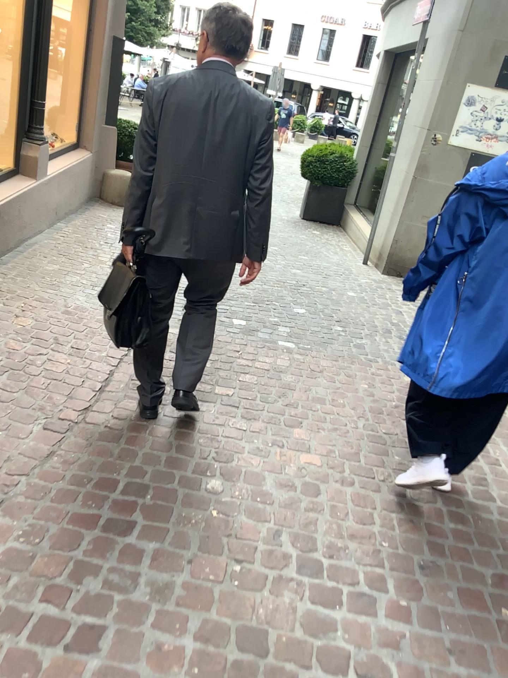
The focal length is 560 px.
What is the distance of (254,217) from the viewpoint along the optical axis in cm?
215

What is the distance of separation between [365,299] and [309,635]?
3.65 m

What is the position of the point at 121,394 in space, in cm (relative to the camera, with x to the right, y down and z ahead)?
(-63, 30, 268)

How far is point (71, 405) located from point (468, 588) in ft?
5.67

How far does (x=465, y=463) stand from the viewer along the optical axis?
2.32m

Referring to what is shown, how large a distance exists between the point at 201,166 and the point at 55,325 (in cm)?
161

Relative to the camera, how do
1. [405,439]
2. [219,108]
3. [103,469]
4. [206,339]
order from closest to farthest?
[219,108] → [103,469] → [206,339] → [405,439]

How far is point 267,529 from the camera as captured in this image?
194cm

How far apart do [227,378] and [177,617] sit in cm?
164

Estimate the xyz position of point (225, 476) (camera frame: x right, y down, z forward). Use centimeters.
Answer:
(-11, 57, 220)

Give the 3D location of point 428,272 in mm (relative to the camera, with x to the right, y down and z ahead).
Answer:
(654, -219, 2090)

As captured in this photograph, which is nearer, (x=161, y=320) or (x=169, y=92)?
(x=169, y=92)

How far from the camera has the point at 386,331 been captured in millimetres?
4305

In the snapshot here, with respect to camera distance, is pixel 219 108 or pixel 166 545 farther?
pixel 219 108

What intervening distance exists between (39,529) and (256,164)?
1.45 meters

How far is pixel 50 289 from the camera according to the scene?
3.76 meters

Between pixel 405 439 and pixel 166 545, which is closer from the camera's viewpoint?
pixel 166 545

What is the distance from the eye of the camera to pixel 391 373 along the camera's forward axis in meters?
3.57

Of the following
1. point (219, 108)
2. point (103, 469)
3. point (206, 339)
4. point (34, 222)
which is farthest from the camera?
point (34, 222)

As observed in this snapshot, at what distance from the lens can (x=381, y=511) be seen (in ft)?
7.08

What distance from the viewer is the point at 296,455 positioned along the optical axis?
8.00ft

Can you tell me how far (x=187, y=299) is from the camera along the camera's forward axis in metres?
2.38

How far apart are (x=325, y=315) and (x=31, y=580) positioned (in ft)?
10.3
